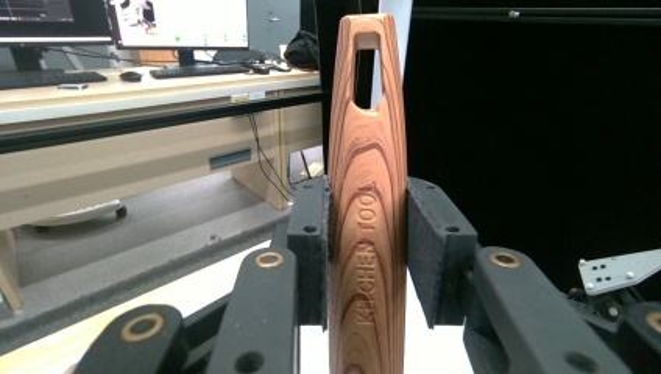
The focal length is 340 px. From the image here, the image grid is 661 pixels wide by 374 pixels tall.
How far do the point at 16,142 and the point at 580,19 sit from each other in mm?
1508

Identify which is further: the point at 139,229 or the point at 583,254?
the point at 139,229

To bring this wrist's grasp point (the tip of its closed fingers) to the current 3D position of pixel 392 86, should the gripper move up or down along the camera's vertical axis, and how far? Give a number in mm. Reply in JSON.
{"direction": "up", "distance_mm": 35}

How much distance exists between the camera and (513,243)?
1243 mm

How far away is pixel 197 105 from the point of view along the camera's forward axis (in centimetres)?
140.5

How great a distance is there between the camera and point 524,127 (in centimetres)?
109.9

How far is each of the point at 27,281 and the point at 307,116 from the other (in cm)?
145.6

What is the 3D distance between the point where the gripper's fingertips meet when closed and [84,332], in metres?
0.52

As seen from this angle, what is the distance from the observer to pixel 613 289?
1.028 ft

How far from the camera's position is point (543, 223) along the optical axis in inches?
45.07

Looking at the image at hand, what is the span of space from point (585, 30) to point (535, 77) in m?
0.16

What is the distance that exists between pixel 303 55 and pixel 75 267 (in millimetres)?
1498

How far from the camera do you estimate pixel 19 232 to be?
1.67 metres

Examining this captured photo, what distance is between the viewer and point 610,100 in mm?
919

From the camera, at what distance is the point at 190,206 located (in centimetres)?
196.1

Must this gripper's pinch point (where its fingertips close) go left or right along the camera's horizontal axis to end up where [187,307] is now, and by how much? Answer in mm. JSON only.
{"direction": "left", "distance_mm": 214}

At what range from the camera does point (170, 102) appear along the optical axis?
131.5 centimetres

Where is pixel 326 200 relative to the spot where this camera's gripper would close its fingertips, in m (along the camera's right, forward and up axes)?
(-0.011, -0.018, 0.003)

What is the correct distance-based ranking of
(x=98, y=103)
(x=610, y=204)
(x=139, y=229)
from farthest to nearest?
(x=139, y=229)
(x=98, y=103)
(x=610, y=204)

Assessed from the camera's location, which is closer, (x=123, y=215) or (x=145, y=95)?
(x=145, y=95)

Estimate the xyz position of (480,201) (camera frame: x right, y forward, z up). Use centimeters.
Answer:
(58.4, 129.3, -5.9)

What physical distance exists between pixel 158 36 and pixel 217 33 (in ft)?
0.92

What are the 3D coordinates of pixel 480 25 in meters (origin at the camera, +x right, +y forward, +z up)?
(0.501, 1.104, 0.530)

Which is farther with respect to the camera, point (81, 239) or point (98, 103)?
point (81, 239)

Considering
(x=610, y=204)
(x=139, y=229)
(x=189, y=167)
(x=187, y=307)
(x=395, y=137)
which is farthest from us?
(x=139, y=229)

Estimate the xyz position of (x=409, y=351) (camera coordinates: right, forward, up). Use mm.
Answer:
(100, 419, -206)

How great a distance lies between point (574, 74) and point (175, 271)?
1688 mm
